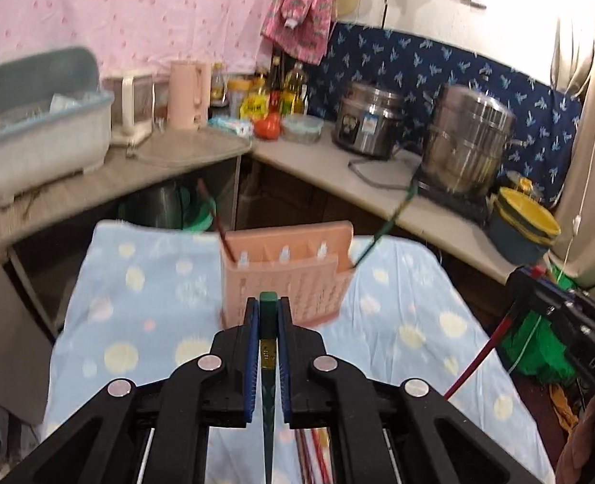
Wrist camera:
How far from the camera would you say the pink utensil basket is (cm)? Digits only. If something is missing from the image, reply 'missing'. 35.6
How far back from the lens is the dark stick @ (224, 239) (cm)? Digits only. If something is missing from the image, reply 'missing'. 35.2
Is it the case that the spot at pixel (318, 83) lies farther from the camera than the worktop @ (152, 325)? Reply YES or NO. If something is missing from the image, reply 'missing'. YES.
